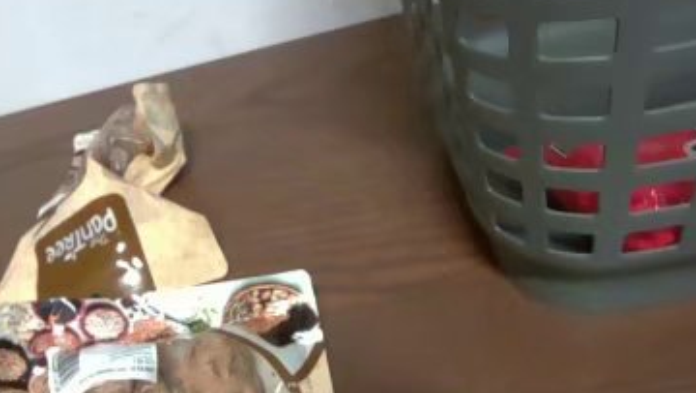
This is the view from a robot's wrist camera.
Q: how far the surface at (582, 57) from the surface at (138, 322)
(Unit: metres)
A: About 0.214 m.
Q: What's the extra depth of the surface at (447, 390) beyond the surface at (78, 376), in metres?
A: About 0.040 m.
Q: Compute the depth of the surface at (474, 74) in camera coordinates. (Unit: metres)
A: About 0.249 m.
